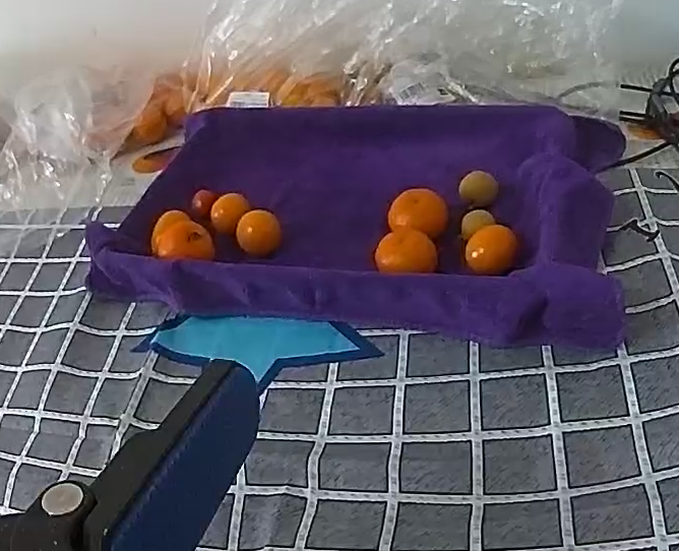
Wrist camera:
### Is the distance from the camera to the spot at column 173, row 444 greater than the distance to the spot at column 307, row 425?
No

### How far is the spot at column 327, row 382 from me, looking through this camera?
Approx. 14.8 inches

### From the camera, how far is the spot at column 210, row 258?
Approx. 17.9 inches

